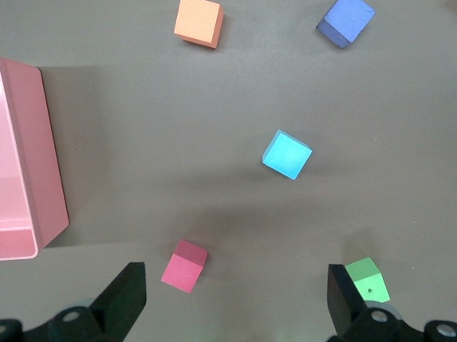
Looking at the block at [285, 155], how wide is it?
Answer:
2.6 inches
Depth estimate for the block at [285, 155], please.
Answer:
20.1 inches
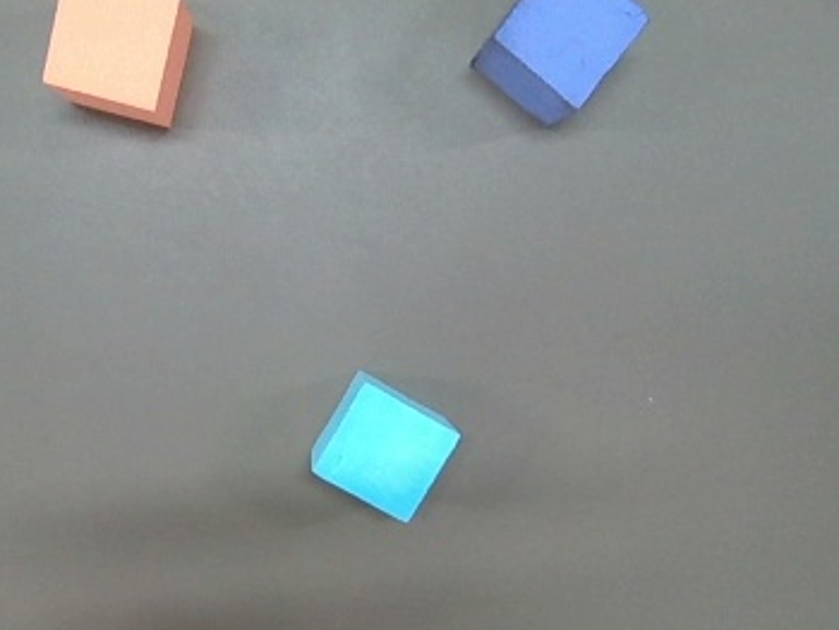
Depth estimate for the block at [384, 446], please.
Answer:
20.1 inches
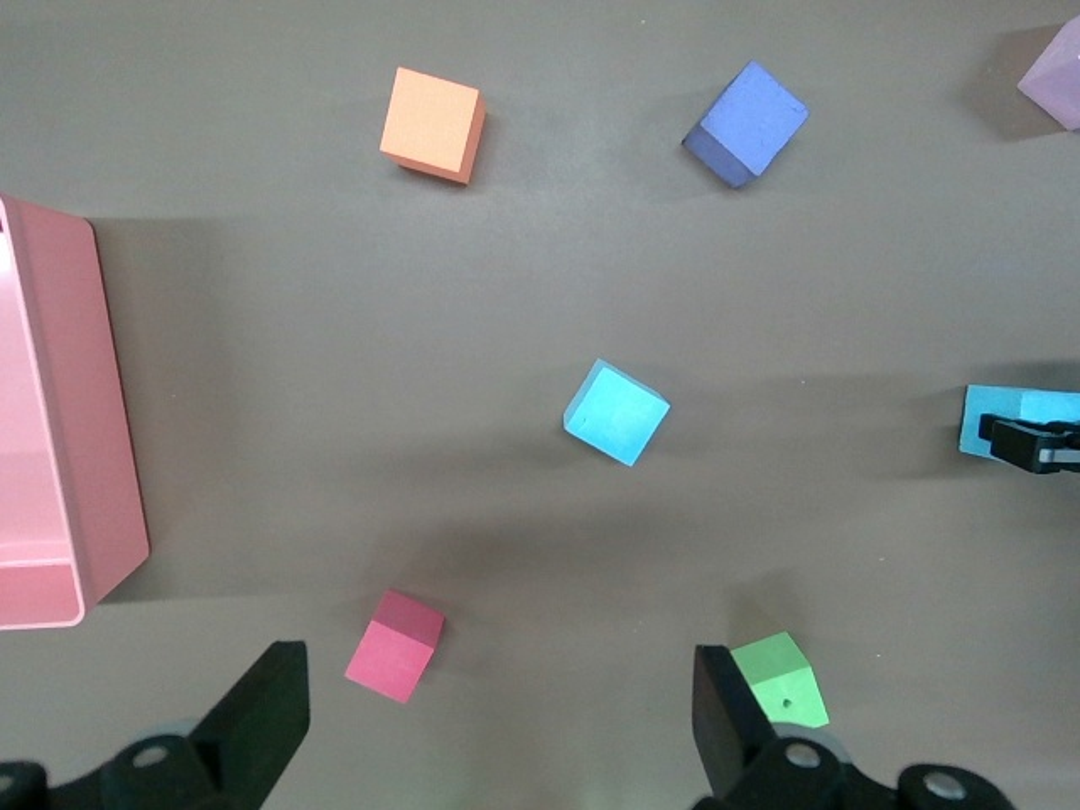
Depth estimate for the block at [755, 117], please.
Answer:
18.6 inches
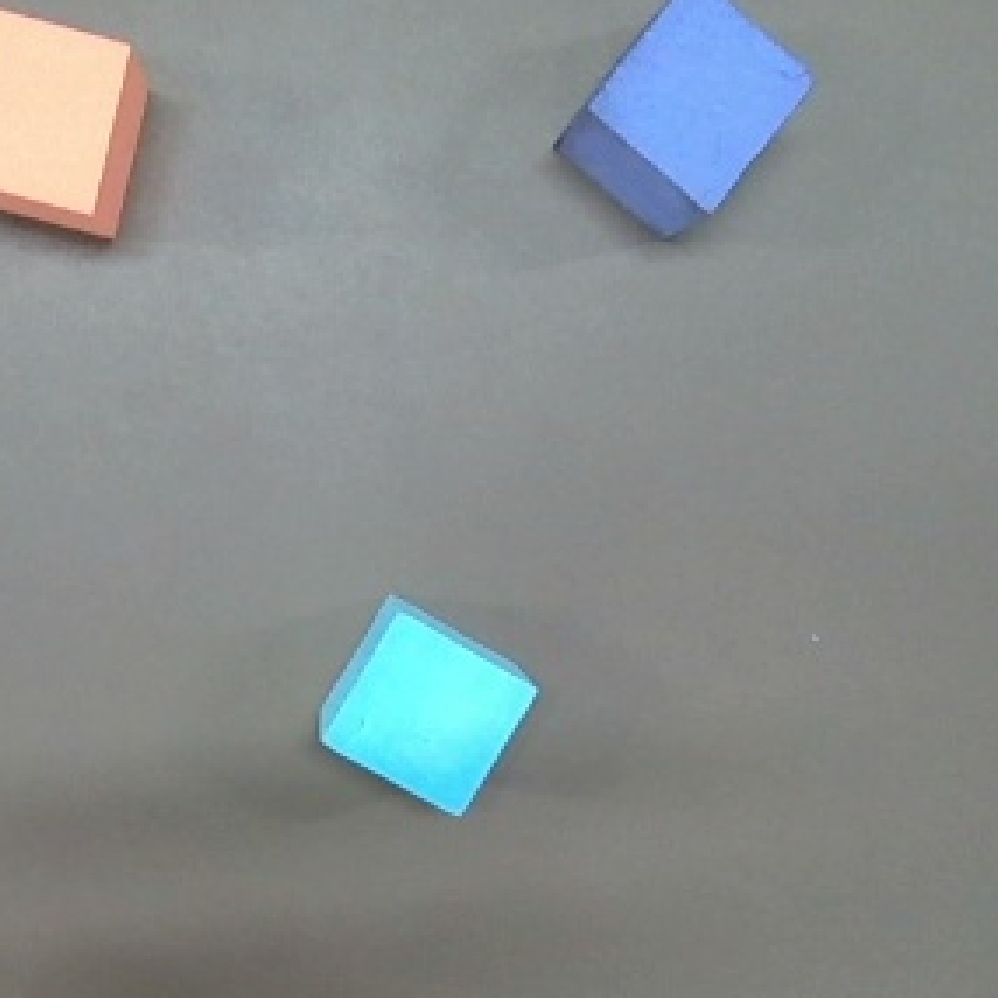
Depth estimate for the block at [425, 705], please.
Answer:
20.1 inches
